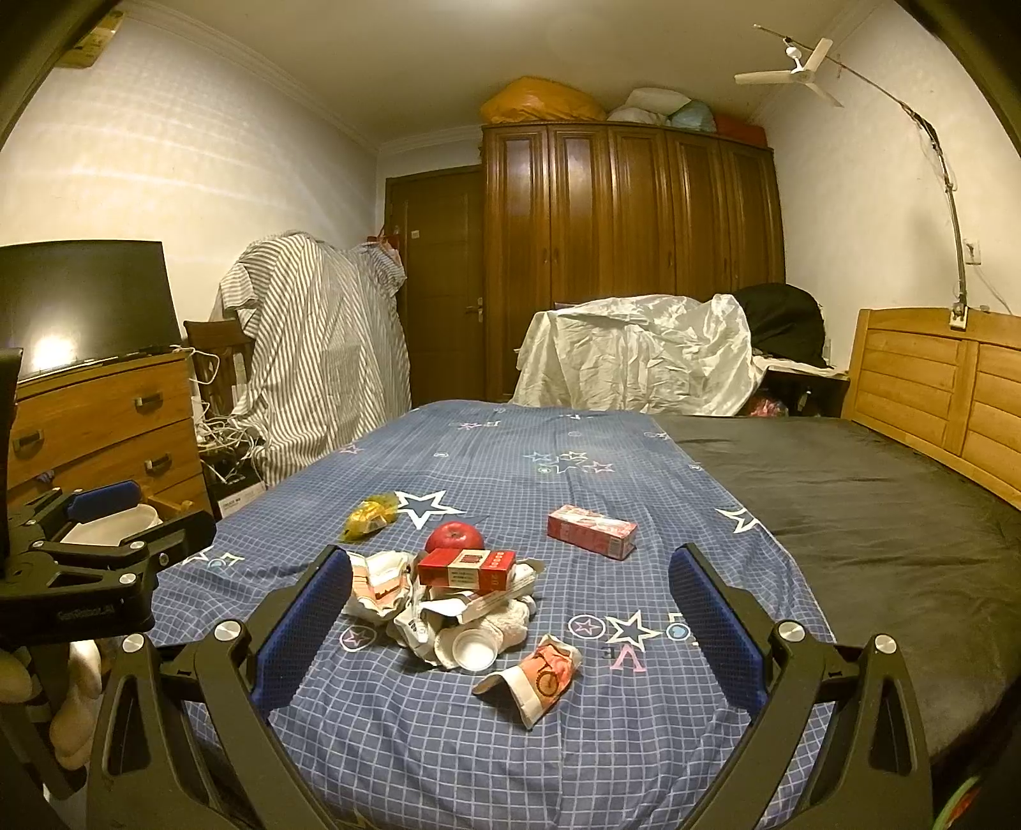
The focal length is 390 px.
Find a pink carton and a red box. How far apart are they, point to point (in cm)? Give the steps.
Pink carton: pixel (593, 532), depth ≈ 52.1 cm
Red box: pixel (465, 568), depth ≈ 34.5 cm
Gap in the image plane ≈ 15.5 cm
Depth gap = 52.1 - 34.5 = 17.6 cm
Straight-line distance = √(gap in the image plane² + depth gap²) = √(15.5² + 17.6²) = 23.5 cm
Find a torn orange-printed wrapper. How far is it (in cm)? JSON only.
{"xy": [538, 676], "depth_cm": 25.5}
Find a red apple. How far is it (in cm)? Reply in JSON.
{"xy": [454, 537], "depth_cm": 45.2}
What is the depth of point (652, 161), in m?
1.78
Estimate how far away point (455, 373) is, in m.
2.77
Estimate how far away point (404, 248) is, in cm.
260.5
